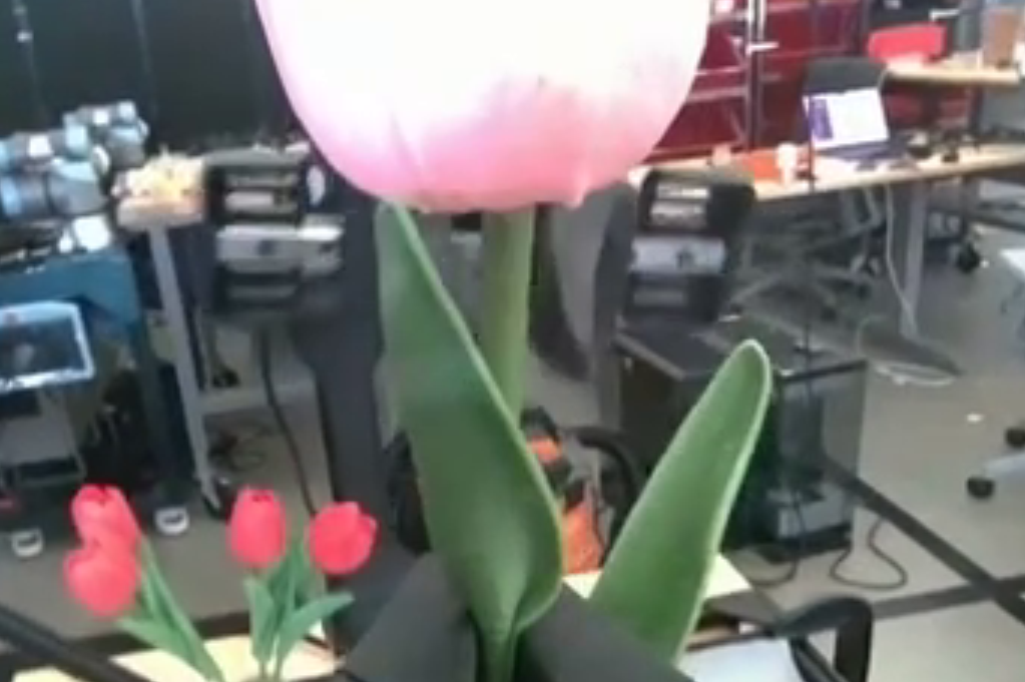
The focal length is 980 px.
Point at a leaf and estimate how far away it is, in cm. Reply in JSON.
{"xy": [650, 584], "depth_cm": 11.0}
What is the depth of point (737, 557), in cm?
251.2
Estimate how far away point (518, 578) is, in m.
0.092
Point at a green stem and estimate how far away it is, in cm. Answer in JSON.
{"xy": [509, 223], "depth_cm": 9.8}
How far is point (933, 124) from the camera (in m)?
3.649
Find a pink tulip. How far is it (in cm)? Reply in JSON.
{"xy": [485, 1], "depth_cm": 8.2}
